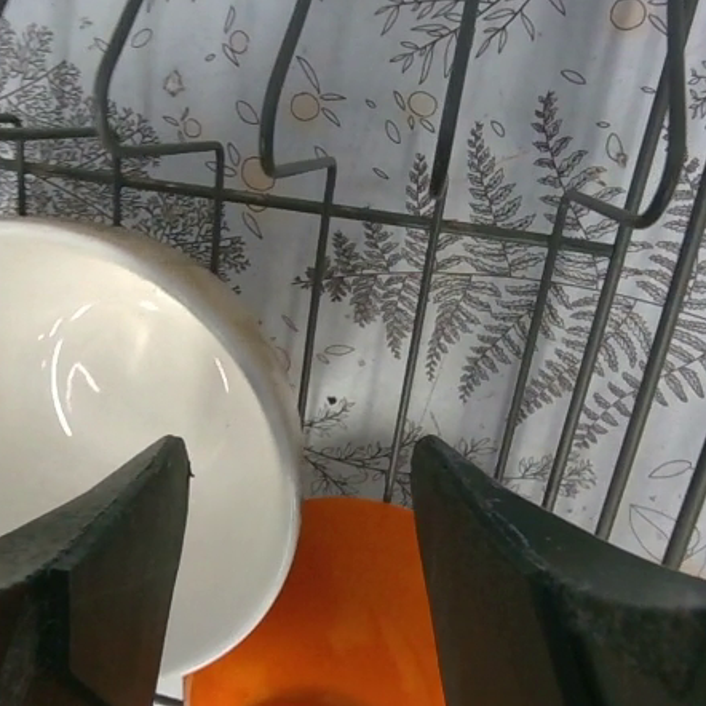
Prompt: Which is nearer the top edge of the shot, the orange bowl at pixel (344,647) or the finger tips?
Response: the finger tips

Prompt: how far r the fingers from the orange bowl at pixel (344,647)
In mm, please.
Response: 60mm

